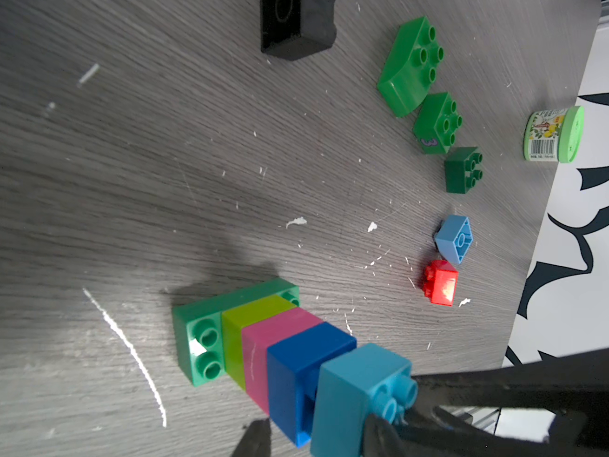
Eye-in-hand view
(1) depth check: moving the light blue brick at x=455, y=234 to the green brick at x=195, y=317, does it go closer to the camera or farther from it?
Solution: Closer
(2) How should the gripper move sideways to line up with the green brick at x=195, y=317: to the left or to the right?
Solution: Left
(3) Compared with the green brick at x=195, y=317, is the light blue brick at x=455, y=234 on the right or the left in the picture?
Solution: Right
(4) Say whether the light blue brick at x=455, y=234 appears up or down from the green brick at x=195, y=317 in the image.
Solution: Up
